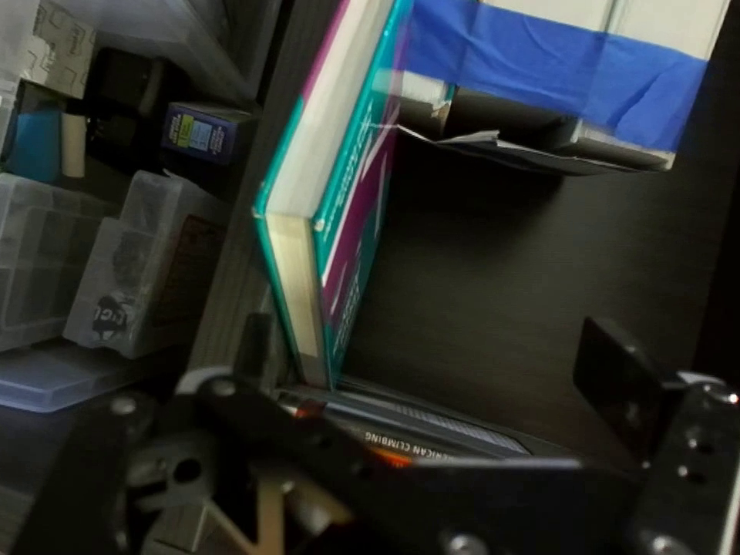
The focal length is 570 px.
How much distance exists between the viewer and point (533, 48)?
0.329 meters

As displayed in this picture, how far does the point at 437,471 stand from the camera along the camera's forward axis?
9.8cm

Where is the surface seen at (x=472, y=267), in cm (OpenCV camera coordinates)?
(10.0, -0.9, 56.2)

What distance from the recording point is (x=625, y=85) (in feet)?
1.084

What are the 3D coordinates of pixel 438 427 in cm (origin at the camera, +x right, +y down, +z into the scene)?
(3.9, 8.7, 33.0)

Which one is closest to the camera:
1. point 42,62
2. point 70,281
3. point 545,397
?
point 42,62

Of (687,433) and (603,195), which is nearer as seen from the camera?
(687,433)

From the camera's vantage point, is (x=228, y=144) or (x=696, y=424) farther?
(x=228, y=144)

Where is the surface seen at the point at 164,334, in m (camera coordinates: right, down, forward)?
(-0.155, 0.043, 0.417)

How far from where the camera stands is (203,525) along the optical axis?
228 mm

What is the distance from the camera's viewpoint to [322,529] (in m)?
0.088

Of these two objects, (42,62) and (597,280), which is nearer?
(42,62)

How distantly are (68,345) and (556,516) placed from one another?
16.52 inches

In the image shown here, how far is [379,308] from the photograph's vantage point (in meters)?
0.555

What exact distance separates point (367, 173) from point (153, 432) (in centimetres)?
18.9

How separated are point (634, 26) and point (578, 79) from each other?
1.62 inches

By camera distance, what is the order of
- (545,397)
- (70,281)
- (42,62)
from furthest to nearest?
(545,397), (70,281), (42,62)

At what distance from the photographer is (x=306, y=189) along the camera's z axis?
0.189 meters

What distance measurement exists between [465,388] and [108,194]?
367mm

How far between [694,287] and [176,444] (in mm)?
579

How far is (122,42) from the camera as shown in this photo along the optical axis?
0.407 m

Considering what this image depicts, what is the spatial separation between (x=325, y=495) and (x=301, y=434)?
0.014 meters

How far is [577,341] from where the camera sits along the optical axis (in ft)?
1.829
